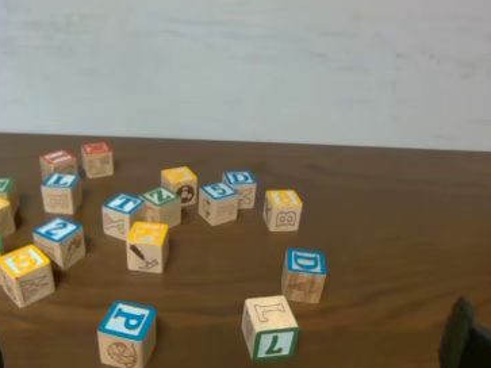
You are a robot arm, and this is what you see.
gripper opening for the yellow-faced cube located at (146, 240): 3.3 centimetres
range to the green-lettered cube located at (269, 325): 28.7 centimetres
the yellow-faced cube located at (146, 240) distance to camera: 35.8 centimetres
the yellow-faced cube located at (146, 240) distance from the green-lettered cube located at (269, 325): 12.6 centimetres
